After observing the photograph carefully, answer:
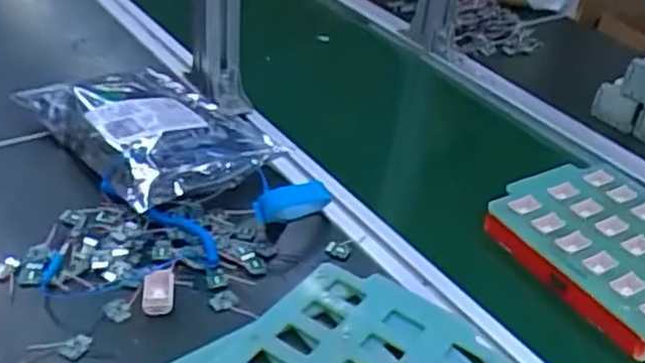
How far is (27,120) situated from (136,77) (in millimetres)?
153

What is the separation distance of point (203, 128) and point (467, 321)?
0.338m

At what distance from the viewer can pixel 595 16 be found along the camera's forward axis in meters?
2.322

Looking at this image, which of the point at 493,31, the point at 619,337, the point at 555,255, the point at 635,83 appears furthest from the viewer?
the point at 493,31

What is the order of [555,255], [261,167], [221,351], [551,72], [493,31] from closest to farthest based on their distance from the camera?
[221,351], [555,255], [261,167], [493,31], [551,72]

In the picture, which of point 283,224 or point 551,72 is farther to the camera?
point 551,72

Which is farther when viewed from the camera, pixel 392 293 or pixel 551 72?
pixel 551 72

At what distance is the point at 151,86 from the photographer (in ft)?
2.749

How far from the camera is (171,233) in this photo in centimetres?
61.4

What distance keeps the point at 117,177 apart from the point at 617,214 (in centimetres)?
48.2

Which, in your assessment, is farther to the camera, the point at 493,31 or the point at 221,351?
the point at 493,31

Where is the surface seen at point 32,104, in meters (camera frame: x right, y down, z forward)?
(-0.304, -0.081, 0.753)

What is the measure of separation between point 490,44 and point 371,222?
0.463m

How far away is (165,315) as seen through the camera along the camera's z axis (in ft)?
1.777

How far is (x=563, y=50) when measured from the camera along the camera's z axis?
4.398 feet

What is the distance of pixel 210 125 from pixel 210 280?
0.212 m

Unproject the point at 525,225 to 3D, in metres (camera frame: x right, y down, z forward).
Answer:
(0.197, 0.043, 0.663)

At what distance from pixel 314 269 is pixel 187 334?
0.120 m

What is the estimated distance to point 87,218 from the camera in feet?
2.041

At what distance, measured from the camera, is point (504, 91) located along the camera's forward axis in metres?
1.000

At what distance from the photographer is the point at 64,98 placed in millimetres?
761

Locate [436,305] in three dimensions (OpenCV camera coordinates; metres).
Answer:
(0.091, 0.099, 0.551)

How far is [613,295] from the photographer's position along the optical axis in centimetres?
57.5
